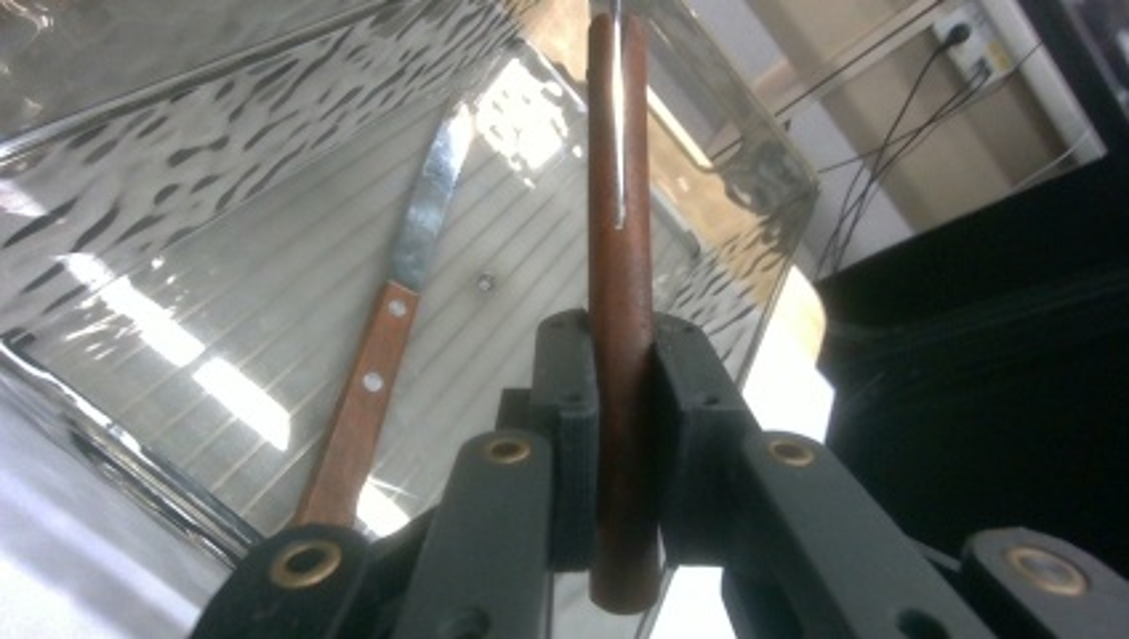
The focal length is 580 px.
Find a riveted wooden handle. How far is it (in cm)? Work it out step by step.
Pixel: (326, 507)
Edges: (340, 401), (382, 417)
Size in the image = sqrt((382 - 340)**2 + (417 - 401)**2) = 45 px
Actual size ~ 1.3 cm
Distance = focal length * actual size / size in the image = 580 * 1.3 / 45 = 16.8 cm
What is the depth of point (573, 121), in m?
0.298
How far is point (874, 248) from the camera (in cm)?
144.0
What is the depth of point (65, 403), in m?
0.146
